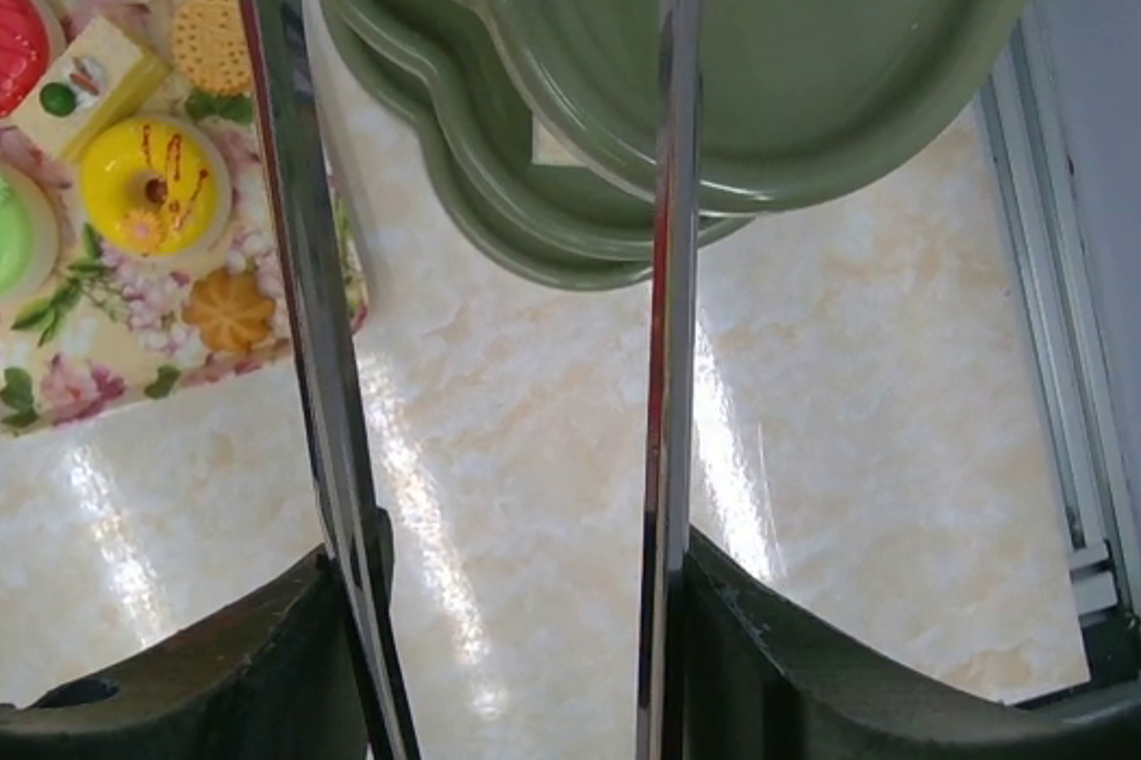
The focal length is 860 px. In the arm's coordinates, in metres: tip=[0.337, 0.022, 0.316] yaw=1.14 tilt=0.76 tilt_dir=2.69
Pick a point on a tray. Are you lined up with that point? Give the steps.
Tray: at (861, 1)
Spot straight below the gripper: (514, 384)
Offset right in the image ≈ 0.076 m
Offset up in the image ≈ 0.106 m
Image right, in the arm's axes = (cos(yaw), sin(yaw)) = (cos(1.14), sin(1.14)) = (0.418, 0.909)
Image up, in the arm's axes = (-sin(yaw), cos(yaw)) = (-0.909, 0.418)
Move = offset right × image right + offset up × image up = 0.076 × (0.418, 0.909) + 0.106 × (-0.909, 0.418) = (-0.065, 0.113) m
Target = tip + move = (0.337, 0.022) + (-0.065, 0.113) = (0.272, 0.135) m
Distance to move = √((-0.065)² + 0.113²) = 0.130 m
Lined up (within 0.02 m)? 0.130 ≥ 0.02, so no
